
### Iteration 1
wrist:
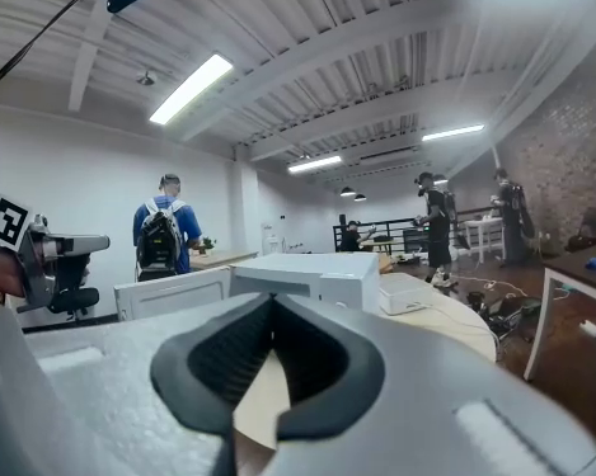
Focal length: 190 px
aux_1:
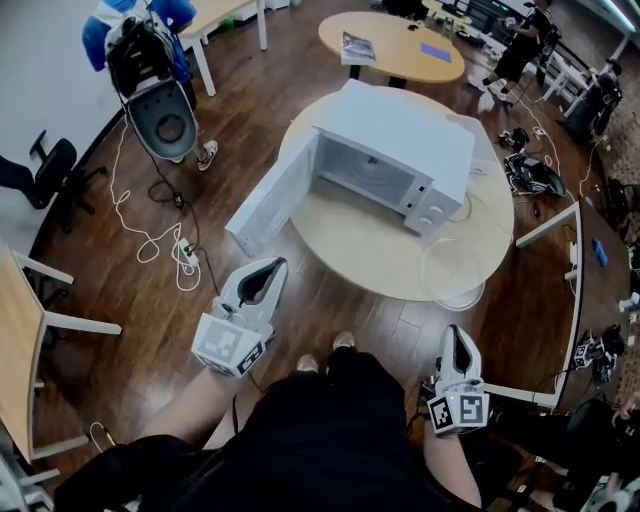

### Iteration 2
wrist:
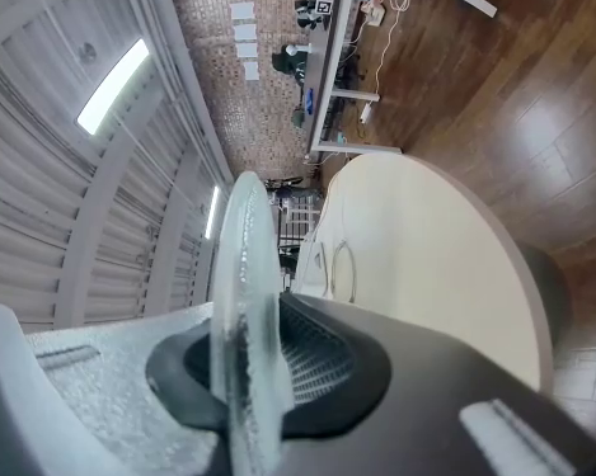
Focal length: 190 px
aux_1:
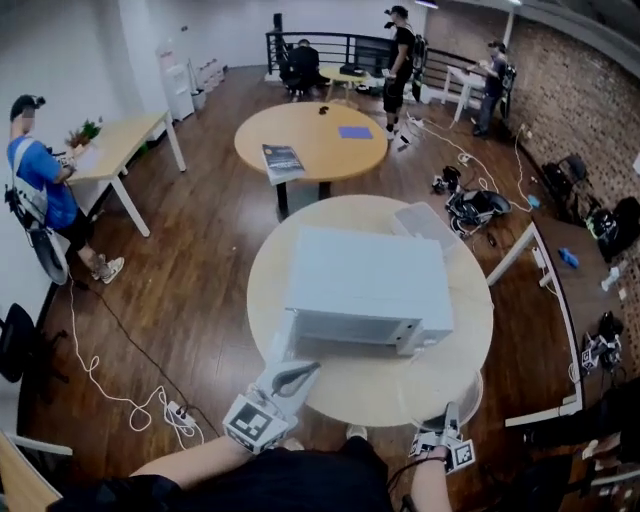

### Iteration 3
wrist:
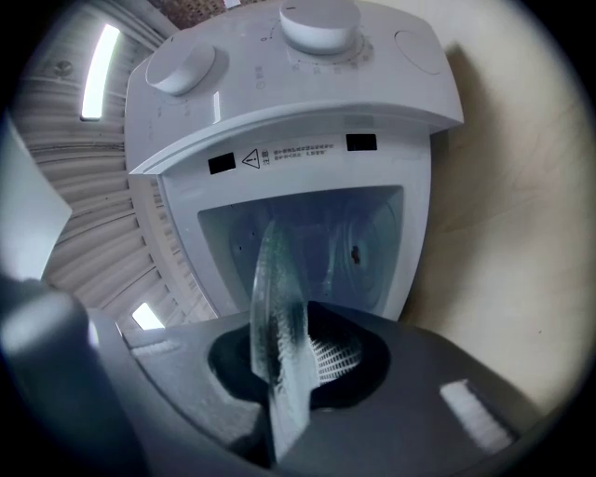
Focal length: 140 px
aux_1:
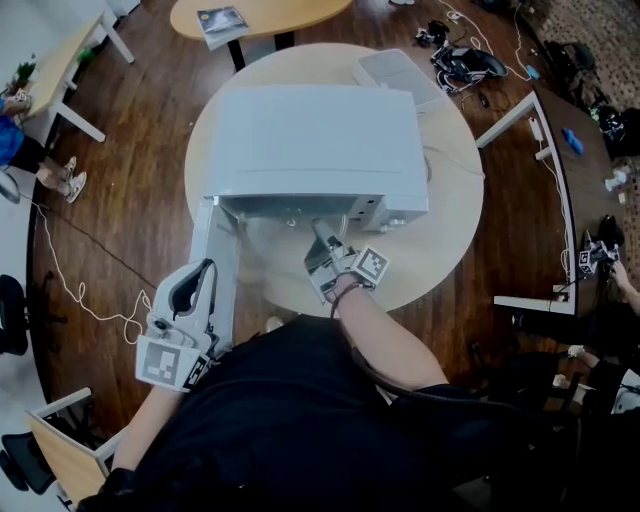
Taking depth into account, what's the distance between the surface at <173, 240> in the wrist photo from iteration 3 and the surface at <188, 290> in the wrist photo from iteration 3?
About 0.76 meters apart.

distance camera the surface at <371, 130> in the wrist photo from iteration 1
Approximately 3.49 meters.

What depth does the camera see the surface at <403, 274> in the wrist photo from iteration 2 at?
I'd estimate 0.25 meters.

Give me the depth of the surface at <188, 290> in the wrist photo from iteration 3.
Its depth is about 1.55 meters.

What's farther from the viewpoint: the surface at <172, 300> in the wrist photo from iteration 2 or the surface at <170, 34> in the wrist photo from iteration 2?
The surface at <172, 300> in the wrist photo from iteration 2, by depth.

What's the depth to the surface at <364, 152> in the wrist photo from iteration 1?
Somewhere near 4.24 meters.

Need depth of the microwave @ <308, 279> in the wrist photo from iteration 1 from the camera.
Around 0.48 meters.

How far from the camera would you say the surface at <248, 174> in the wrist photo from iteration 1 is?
I'd estimate 3.72 meters.

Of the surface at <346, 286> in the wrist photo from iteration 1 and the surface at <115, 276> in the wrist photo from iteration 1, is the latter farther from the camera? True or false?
True.

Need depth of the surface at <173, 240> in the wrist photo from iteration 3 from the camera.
It's roughly 1.64 meters from the lens.

